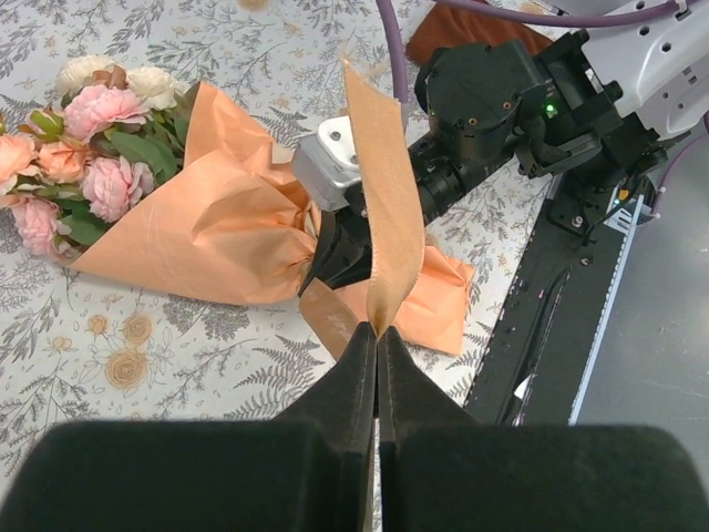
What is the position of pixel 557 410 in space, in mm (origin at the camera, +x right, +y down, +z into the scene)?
(234, 166, 529)

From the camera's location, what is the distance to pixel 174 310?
51.8 centimetres

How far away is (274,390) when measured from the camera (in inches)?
19.89

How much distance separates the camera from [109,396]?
1.594 feet

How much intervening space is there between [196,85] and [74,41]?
0.22 meters

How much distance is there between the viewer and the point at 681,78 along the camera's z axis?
1.001 ft

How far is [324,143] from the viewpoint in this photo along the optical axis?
0.893ft

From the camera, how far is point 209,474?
32mm

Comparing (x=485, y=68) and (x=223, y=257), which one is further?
(x=223, y=257)

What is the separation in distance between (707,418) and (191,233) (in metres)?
0.62

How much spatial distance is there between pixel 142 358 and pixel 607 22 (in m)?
0.50

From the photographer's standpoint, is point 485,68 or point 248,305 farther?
point 248,305

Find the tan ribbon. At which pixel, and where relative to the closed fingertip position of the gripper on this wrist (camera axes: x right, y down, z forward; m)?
[384, 200], offset (0.001, -0.039, -0.016)

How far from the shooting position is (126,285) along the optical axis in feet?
1.71

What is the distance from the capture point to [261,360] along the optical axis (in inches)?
20.20

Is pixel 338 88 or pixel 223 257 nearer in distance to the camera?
pixel 223 257

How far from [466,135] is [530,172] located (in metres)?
0.10

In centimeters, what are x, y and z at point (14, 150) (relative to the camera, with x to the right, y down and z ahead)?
(-30.2, -10.3, 44.3)
